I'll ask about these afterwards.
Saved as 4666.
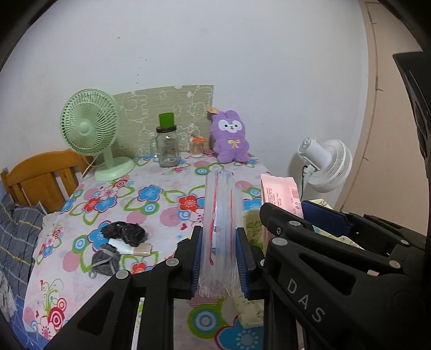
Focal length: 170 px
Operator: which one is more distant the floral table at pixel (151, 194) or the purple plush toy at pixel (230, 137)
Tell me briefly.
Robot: Probably the purple plush toy.
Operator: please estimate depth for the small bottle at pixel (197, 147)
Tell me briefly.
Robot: It's roughly 61.1 centimetres from the lens.
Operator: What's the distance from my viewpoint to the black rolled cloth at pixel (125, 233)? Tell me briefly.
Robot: 26.9 centimetres from the camera.
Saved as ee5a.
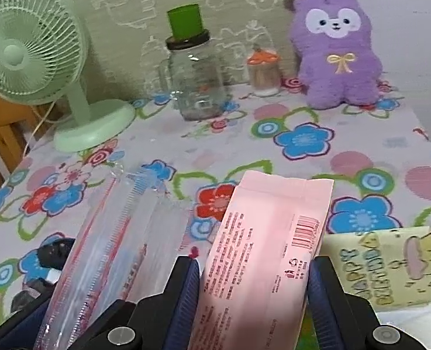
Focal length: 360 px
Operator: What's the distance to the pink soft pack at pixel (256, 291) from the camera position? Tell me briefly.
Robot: It's 11.5 centimetres away.
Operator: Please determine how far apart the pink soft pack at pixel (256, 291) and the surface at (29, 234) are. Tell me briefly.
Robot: I get 43.0 centimetres.
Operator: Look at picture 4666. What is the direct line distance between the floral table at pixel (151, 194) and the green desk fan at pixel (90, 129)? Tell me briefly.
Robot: About 26.8 centimetres.
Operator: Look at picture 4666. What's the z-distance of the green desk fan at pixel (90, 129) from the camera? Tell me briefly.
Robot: 34.6 centimetres, roughly.
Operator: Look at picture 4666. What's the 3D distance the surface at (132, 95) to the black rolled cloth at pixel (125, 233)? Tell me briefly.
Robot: About 52.9 centimetres, straight-line.
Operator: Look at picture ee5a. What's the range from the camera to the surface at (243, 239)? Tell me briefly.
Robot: Estimated at 12.8 centimetres.
